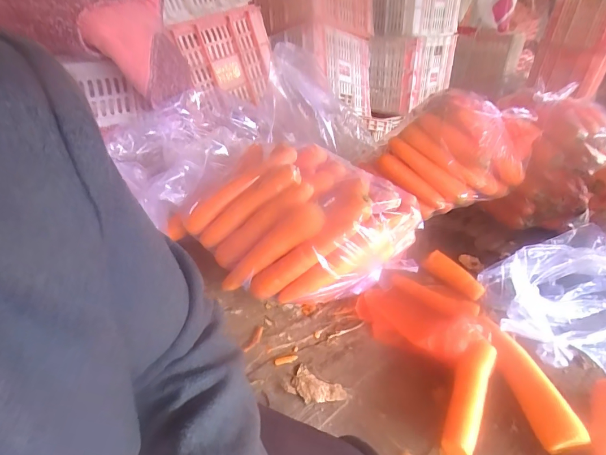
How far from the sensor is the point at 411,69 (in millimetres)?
1371

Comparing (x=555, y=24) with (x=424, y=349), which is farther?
(x=555, y=24)

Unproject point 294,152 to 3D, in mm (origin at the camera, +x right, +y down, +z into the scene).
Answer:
(-16, -133, 690)

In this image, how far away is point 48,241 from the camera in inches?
6.52

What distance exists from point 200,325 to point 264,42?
95.2 cm

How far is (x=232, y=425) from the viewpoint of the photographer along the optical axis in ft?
0.92

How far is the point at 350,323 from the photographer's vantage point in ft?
2.17

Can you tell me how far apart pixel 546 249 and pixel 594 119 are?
378 millimetres

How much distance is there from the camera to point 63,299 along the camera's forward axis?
17.4cm

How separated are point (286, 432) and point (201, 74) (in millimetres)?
858

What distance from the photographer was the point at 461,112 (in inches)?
30.15

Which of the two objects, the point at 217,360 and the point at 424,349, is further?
the point at 424,349

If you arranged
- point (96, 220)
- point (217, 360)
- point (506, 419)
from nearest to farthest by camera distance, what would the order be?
point (96, 220)
point (217, 360)
point (506, 419)

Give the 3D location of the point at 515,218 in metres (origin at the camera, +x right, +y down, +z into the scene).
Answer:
(0.495, -0.022, 0.905)

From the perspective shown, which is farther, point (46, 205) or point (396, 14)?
point (396, 14)

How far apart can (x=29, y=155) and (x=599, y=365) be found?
0.76 meters

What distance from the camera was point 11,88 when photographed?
0.517 feet

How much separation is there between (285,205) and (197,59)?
546 millimetres

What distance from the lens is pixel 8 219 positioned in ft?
0.51

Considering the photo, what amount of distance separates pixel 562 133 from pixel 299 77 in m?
0.57

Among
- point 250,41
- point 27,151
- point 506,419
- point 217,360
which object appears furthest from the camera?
point 250,41

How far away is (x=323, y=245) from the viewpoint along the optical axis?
0.58 m

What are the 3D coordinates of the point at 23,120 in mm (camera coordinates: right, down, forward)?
(-115, -44, 160)
